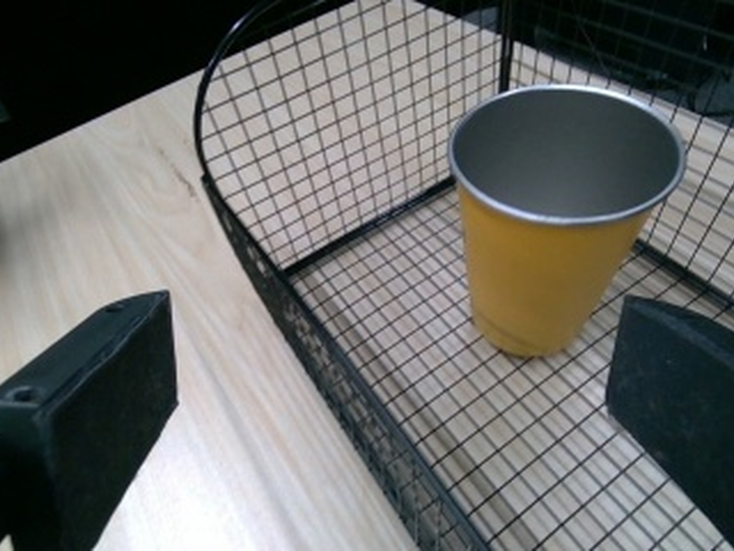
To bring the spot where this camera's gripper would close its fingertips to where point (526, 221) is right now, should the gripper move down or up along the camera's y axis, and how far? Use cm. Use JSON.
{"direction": "up", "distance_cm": 2.5}

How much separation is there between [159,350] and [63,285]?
0.332 m

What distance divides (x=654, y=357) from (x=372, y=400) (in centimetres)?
9.1

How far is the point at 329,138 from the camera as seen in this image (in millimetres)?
421

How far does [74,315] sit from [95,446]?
31.8 cm

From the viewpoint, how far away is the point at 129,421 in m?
0.072

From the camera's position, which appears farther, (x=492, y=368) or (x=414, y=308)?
(x=414, y=308)

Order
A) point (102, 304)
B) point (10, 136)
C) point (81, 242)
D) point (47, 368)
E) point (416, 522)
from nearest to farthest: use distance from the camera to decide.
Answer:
point (47, 368) < point (416, 522) < point (102, 304) < point (81, 242) < point (10, 136)

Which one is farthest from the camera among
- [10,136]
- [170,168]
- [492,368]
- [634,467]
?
[10,136]

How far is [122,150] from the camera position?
459mm

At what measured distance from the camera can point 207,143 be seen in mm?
446

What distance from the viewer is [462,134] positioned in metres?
0.213

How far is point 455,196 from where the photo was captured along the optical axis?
35.6cm

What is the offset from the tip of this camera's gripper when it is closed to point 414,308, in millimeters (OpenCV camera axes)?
(25, 13, 186)

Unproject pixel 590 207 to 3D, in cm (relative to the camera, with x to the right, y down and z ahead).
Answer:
(10.8, -3.3, 24.6)

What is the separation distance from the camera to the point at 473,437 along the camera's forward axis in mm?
246

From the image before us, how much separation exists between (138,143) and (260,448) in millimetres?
339

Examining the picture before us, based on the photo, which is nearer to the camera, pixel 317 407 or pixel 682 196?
pixel 317 407

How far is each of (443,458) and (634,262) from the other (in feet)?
0.538

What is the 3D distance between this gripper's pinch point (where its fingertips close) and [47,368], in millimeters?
68

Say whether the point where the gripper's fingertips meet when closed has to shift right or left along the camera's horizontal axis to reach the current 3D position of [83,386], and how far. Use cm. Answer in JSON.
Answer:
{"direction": "left", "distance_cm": 3.8}

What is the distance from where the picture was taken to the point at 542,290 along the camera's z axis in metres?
0.206

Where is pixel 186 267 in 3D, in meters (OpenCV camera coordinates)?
(-0.129, -0.006, 0.350)

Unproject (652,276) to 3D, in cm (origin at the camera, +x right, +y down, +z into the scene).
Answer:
(16.3, 0.1, 29.3)

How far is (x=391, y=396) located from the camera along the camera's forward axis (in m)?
0.264
